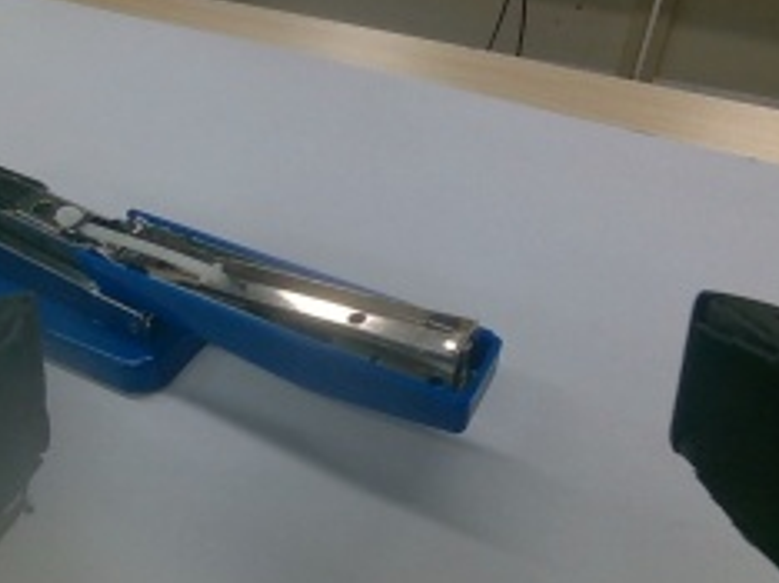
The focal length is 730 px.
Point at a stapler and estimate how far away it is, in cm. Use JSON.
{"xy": [171, 291], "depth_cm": 18.7}
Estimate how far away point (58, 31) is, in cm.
40.8
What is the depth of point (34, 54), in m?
0.385
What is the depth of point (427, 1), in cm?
136.9
